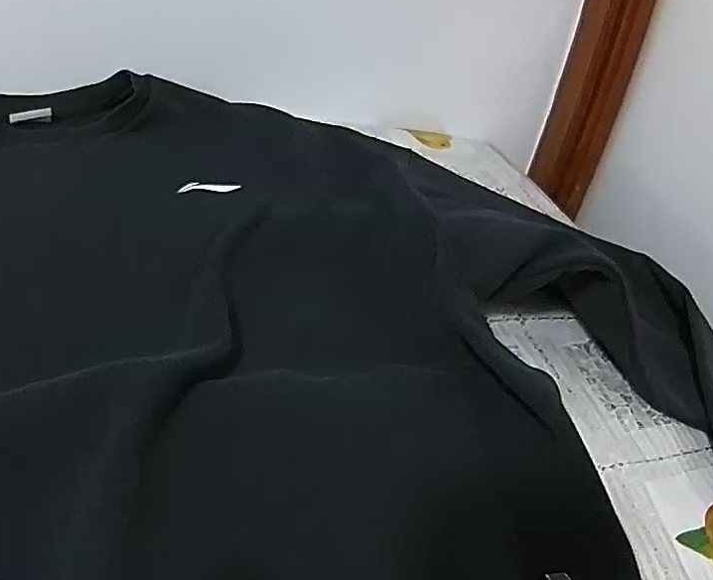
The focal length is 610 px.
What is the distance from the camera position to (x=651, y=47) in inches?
22.21

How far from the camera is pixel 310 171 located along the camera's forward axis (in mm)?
457

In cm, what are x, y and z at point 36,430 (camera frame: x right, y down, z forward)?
(-12.1, 5.1, 20.6)

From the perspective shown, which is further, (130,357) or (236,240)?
(236,240)

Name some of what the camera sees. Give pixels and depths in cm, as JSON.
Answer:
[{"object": "black sweatshirt", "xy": [100, 321], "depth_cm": 28.4}]

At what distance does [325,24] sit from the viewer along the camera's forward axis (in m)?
0.54

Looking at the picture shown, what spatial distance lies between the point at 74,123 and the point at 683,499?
509 millimetres

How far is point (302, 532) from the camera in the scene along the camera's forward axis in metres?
0.20

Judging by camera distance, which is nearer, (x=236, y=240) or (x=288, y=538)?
(x=288, y=538)

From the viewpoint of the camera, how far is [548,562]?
209mm

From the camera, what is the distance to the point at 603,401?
0.35 m

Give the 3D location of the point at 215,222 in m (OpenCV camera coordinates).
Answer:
(-0.087, -0.043, 0.379)

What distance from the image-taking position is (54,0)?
1.424 ft

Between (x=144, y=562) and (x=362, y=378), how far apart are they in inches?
5.43

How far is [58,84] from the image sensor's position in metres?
0.48

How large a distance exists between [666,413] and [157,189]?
36.7 centimetres

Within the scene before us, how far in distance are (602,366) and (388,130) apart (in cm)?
32.8

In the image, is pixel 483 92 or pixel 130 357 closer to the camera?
pixel 130 357
